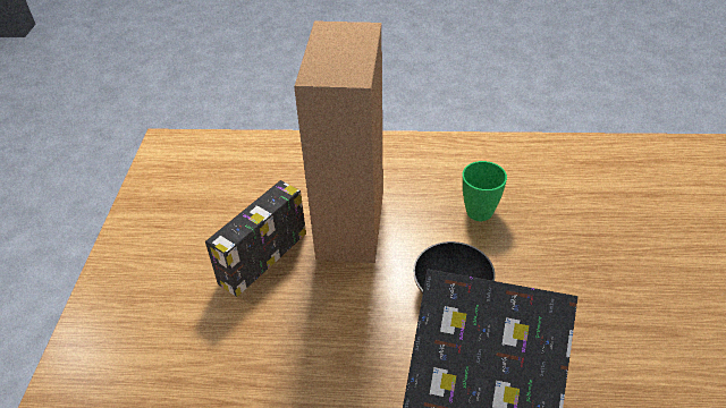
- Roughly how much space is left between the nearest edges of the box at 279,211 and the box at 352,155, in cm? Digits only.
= 1.8
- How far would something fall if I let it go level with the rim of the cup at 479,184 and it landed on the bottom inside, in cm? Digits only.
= 5.8
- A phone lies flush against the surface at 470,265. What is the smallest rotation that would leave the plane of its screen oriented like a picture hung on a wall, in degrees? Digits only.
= 45
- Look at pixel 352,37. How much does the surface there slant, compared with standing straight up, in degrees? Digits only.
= 90
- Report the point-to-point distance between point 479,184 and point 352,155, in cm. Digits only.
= 23.5
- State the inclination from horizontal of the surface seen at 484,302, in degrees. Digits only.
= 34
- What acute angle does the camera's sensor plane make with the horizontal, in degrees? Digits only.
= 45
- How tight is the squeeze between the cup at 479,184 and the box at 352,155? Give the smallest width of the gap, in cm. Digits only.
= 10.0
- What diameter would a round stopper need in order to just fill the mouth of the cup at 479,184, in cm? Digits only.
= 5.1
